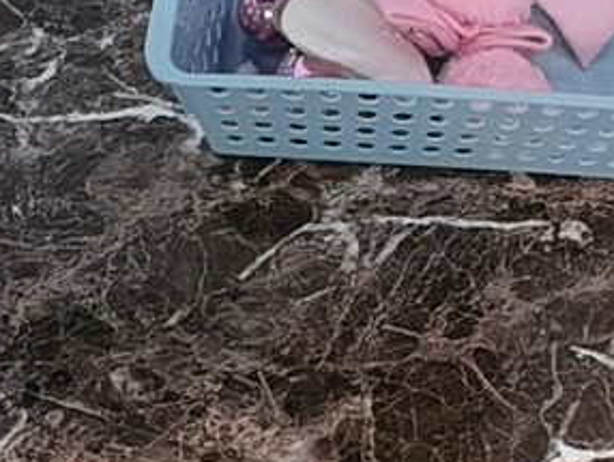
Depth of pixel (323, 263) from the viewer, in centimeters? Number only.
33.5
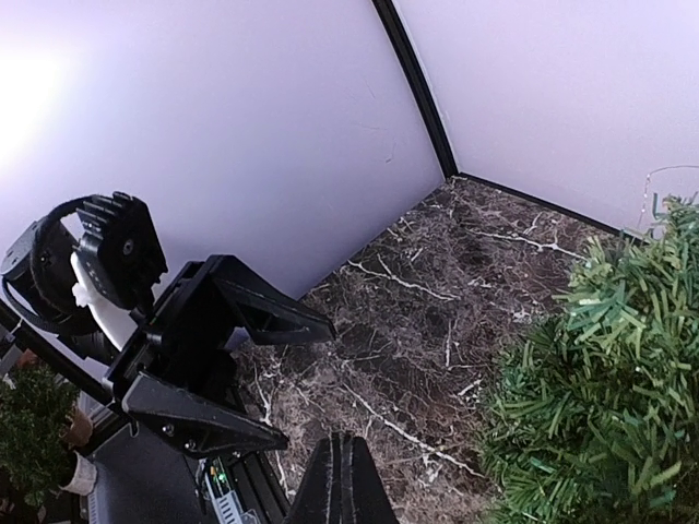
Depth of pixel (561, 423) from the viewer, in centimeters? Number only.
14.0
